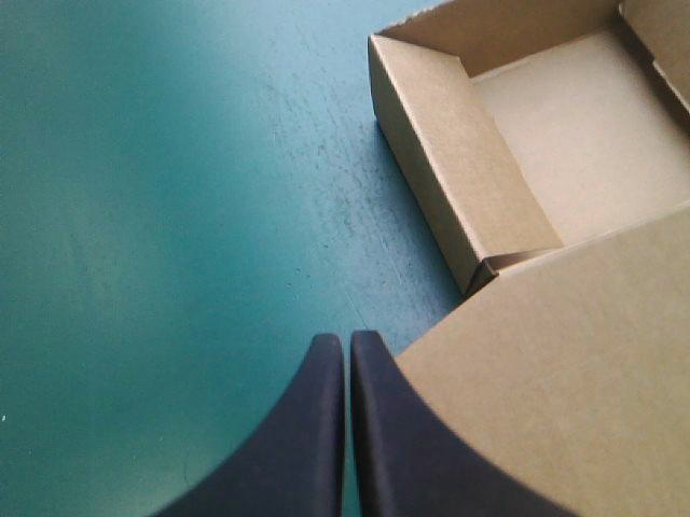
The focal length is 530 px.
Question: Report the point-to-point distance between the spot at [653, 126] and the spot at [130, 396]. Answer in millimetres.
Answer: 471

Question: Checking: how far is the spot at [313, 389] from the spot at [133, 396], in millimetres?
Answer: 373

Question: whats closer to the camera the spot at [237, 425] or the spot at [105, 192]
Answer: spot at [237, 425]

